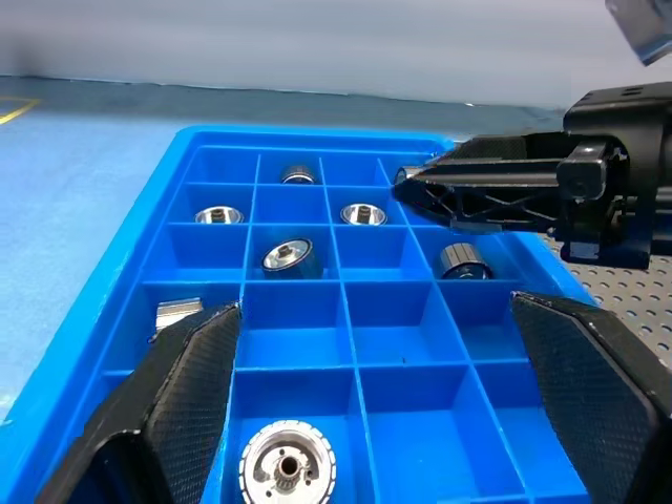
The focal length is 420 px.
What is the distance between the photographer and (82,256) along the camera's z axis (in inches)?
10.60

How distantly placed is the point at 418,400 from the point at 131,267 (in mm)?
146

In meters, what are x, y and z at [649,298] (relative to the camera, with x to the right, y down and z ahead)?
(0.225, 0.032, 0.295)

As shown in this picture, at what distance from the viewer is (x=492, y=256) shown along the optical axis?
0.25 metres

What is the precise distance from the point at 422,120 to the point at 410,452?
18.33 inches

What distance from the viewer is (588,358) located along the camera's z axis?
0.240 ft

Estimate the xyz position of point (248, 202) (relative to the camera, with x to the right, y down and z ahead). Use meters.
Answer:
(-0.061, -0.036, 0.287)

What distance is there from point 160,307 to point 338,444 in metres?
0.10

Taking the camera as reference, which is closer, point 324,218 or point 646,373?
point 646,373

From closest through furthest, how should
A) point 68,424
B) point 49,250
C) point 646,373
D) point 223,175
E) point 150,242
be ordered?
point 646,373
point 68,424
point 150,242
point 49,250
point 223,175

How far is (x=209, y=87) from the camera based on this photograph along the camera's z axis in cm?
57.4

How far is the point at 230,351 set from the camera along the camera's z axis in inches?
3.82

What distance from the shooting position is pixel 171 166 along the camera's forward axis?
10.56 inches

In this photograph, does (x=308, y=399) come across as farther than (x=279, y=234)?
No

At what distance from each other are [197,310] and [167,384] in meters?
0.13

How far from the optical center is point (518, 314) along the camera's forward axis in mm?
104

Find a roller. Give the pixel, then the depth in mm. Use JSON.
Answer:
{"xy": [287, 464], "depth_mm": 149}

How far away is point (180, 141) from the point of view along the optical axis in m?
0.30
